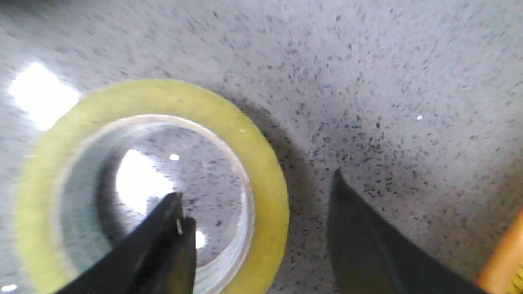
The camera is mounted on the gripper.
The horizontal and vertical correction to target the yellow tape roll seen at [152, 96] is 4.4 cm to the left and 1.3 cm up.
Looking down the gripper's axis, the fingertips are behind the yellow tape roll seen at [152, 96] by 6.6 cm.
